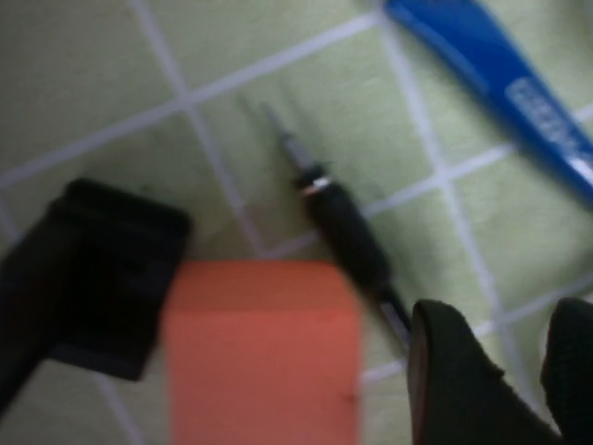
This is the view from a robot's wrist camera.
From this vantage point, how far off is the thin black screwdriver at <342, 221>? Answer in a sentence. The distance between the lens and the thin black screwdriver at <342, 221> is 4.8 in.
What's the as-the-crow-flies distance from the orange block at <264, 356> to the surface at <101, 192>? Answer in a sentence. From the orange block at <264, 356> to the surface at <101, 192> it is 2.1 in.
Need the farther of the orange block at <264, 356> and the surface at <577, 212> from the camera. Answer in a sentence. Comparing how far the orange block at <264, 356> and the surface at <577, 212> are from the camera, the farther is the surface at <577, 212>.
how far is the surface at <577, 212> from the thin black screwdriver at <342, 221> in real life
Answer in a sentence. A straight line from the thin black screwdriver at <342, 221> to the surface at <577, 212> would be 2.4 in long.
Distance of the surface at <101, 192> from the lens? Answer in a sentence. Relative to the camera, the surface at <101, 192> sits at a depth of 4.8 in.
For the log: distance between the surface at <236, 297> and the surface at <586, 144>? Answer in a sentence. Measured point to point, the surface at <236, 297> and the surface at <586, 144> are 3.4 in apart.
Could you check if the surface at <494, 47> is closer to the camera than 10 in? Yes
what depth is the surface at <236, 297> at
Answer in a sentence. The surface at <236, 297> is at a depth of 4.1 in.
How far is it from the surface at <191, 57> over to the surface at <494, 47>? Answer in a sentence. A straight line from the surface at <191, 57> to the surface at <494, 47> would be 2.6 in long.
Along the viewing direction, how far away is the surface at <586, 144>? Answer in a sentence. The camera is separated from the surface at <586, 144> by 5.1 in.
